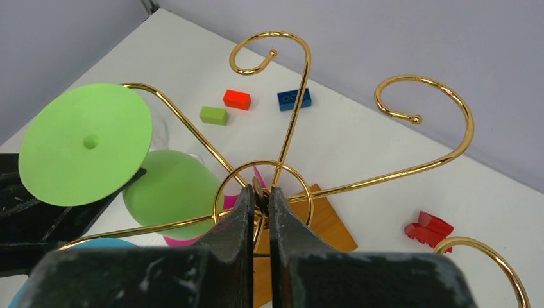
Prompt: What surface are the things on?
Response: A white tabletop

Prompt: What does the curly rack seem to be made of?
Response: It seems to be made of shiny gold-colored metal wire.

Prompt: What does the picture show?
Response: A gripper is at a curly gold wire rack over a white table, with green rounded items, a wooden block and small colorful toy bricks around it.

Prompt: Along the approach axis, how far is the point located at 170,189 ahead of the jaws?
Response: 3.9 centimeters

